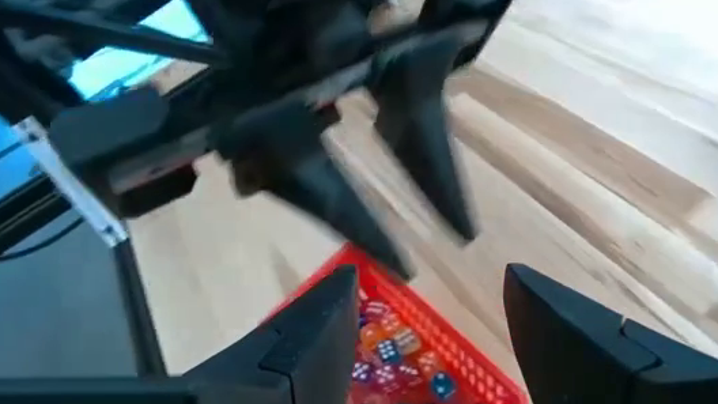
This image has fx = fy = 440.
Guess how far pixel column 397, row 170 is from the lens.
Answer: 41.3 cm
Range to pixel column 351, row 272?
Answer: 10.1 cm
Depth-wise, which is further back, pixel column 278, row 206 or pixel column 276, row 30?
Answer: pixel column 278, row 206
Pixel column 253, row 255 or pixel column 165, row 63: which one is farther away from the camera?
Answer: pixel column 165, row 63
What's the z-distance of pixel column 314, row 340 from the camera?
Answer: 6.9 cm
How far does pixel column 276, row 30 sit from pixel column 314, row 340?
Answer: 13.1 cm
